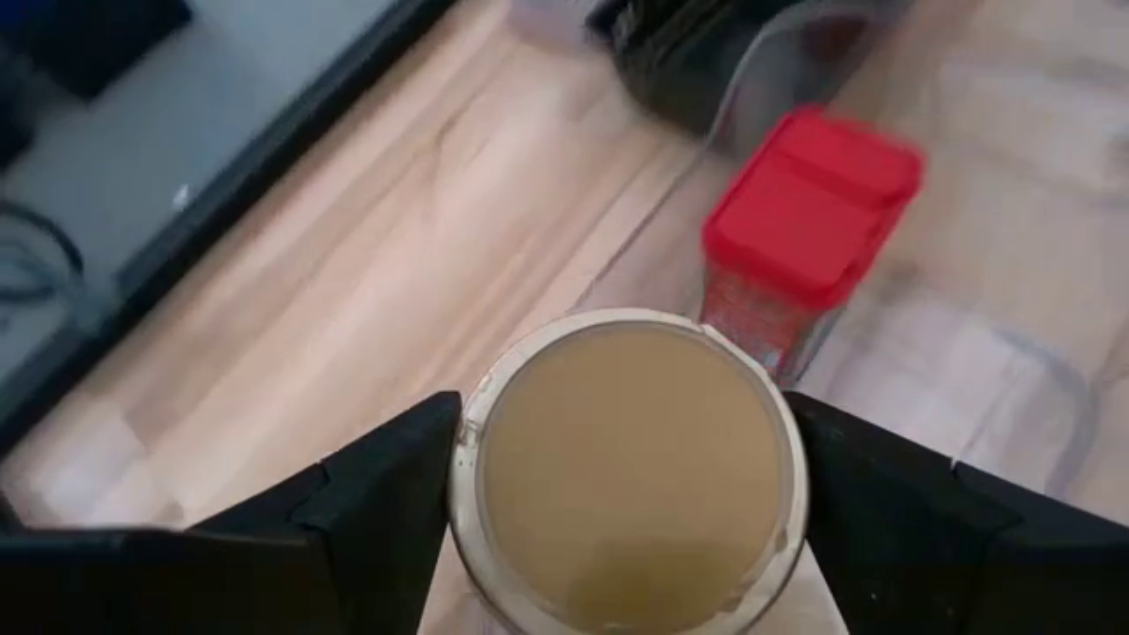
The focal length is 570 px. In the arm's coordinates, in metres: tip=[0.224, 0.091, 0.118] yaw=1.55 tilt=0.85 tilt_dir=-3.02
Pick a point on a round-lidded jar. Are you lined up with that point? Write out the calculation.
Round-lidded jar: pixel (621, 475)
Where the gripper would land if it went straight down: (622, 422)
Error right in the picture ≈ 0.000 m
Error up in the picture ≈ -0.013 m
Picture right, in the arm's axes = (cos(yaw), sin(yaw)) = (cos(1.55), sin(1.55)) = (0.021, 1.000)
Picture up, in the arm's axes = (-sin(yaw), cos(yaw)) = (-1.000, 0.021)
Move = error right * picture right + error up * picture up = 0.000 * (0.021, 1.000) + (-0.013) * (-1.000, 0.021) = (0.013, 0.000) m
New position = tip + move = (0.224, 0.091) + (0.013, 0.000) = (0.237, 0.091) m
Distance to move = sqrt(0.013^2 + 0.000^2) = 0.013 m
Lined up (within 0.02 m)? 0.013 < 0.02, so yes
